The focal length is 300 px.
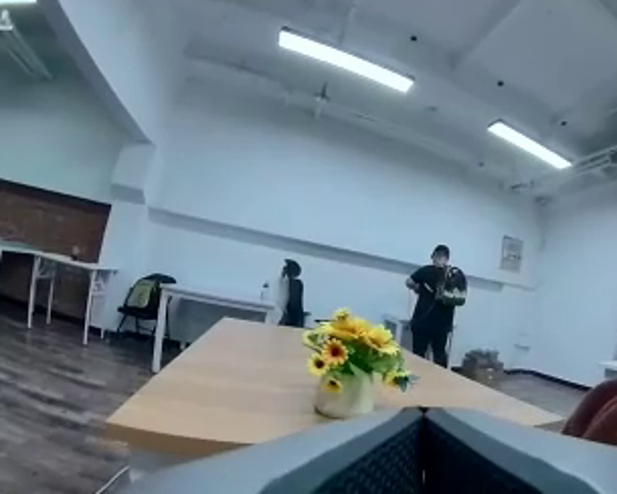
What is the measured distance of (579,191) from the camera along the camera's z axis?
3394 millimetres

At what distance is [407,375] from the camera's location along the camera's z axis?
49.2 cm

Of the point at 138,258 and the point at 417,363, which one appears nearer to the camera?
the point at 417,363

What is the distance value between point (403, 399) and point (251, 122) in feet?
12.318

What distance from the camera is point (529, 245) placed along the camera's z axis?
4.022 metres

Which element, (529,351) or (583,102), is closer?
(583,102)

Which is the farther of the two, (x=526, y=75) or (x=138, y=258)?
(x=138, y=258)

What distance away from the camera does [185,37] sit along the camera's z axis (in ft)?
10.196

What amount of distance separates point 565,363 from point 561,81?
3.772 metres

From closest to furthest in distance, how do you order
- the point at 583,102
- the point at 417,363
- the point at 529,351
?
the point at 417,363 < the point at 583,102 < the point at 529,351

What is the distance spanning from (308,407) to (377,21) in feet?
10.563

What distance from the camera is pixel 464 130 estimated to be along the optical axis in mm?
3489

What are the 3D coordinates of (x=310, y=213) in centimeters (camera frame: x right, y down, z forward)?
(1.7, -40.0, 374.3)

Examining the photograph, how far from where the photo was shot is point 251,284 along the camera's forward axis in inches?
145.83

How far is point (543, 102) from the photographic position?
101.68 inches

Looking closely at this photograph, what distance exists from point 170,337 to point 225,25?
3340 millimetres

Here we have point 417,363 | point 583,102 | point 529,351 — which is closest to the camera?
point 417,363

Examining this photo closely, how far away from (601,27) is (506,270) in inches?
137.89

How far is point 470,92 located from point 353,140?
1.602 meters

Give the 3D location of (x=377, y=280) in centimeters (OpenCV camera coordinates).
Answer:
(85.7, 42.8, 382.0)

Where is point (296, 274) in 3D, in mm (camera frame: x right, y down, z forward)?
(-126, 272, 3148)

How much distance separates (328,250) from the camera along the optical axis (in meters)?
3.800

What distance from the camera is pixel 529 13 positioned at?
69.27 inches
